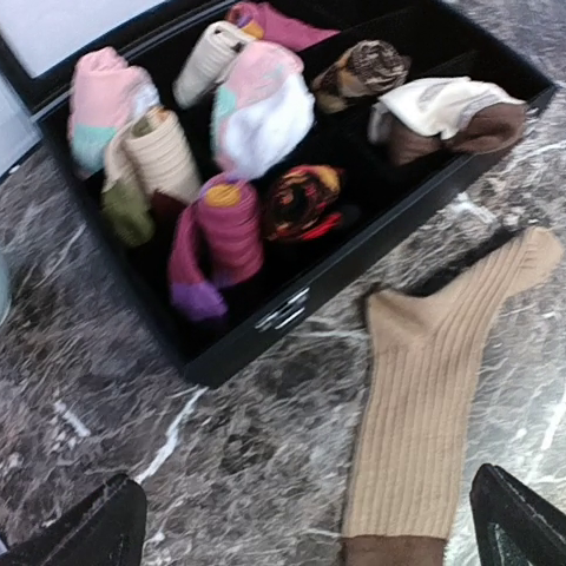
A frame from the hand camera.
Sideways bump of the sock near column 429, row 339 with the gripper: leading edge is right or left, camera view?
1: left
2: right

2

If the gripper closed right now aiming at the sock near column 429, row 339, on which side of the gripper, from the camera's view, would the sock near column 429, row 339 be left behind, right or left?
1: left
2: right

2

